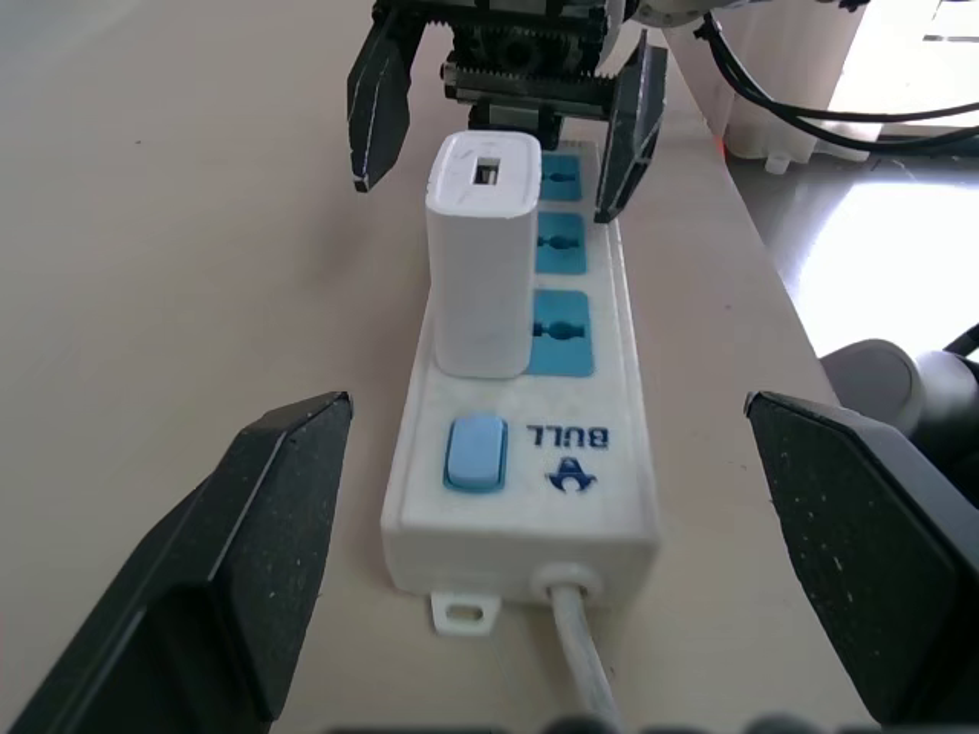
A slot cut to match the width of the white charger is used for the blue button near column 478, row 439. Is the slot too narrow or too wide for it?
too wide
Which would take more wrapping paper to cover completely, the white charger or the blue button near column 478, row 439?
the white charger
